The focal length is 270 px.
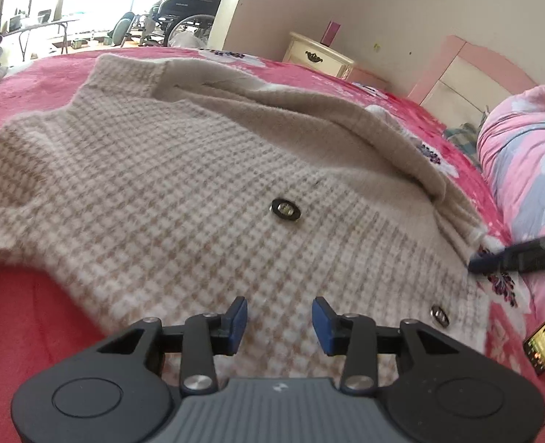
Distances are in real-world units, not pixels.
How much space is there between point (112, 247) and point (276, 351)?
0.12 metres

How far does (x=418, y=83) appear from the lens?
1.19m

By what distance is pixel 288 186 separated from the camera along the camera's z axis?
0.842 feet

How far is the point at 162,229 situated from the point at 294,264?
0.10 metres

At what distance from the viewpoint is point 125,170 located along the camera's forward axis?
203mm

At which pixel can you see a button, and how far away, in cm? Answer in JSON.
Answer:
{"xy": [285, 209], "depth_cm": 23.0}

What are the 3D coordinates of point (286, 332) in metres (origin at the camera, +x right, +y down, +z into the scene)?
(0.008, 0.068, 0.155)

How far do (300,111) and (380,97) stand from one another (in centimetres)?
73.6

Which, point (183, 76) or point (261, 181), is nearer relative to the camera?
point (261, 181)

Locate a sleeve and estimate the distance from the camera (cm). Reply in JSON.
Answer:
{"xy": [312, 123], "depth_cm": 36.7}

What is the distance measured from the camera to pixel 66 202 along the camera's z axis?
158mm

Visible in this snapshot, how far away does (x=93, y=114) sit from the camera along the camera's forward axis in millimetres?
236

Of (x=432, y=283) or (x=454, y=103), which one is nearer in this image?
(x=432, y=283)

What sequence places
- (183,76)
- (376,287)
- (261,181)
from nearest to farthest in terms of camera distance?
(376,287) → (261,181) → (183,76)

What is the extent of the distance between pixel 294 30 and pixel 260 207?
1752mm

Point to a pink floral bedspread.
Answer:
(39, 95)

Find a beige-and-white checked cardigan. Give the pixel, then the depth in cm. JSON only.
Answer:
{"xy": [188, 193], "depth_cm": 21.2}

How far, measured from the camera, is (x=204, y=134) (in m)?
0.28

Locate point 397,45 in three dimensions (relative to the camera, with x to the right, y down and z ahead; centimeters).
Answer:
(75.5, -109.9, 128.3)

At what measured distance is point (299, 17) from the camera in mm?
1389

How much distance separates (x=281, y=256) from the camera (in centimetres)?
19.7
